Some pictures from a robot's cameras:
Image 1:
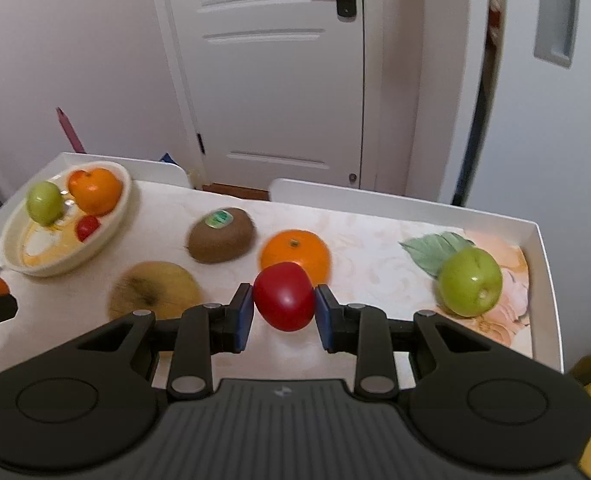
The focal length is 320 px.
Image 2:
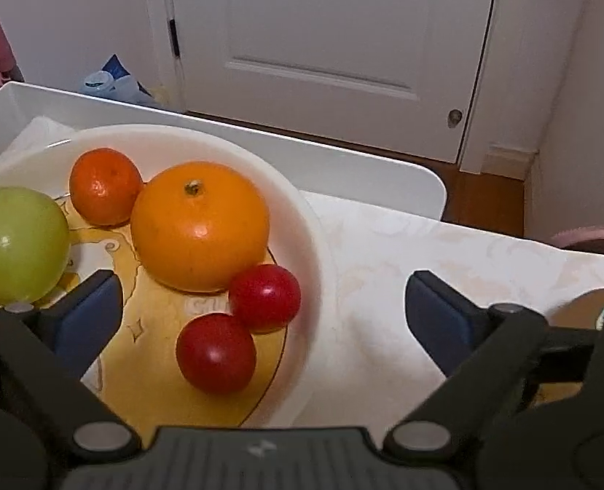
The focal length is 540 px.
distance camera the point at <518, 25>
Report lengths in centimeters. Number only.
99.6

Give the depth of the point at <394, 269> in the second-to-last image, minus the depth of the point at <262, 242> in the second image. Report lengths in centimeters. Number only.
3.9

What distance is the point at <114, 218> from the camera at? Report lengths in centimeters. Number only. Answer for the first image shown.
29.5

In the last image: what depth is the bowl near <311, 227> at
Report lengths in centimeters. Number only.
23.4

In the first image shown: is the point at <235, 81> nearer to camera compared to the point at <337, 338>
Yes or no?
no

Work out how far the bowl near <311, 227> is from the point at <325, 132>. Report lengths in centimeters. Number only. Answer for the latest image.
118.7

